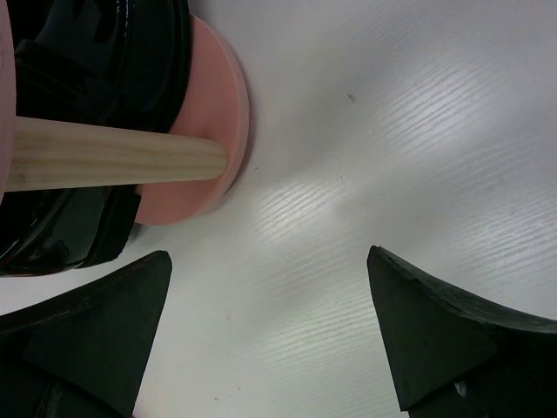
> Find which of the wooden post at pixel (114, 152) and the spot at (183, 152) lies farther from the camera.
The spot at (183, 152)
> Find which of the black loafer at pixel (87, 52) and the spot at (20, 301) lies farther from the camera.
The spot at (20, 301)
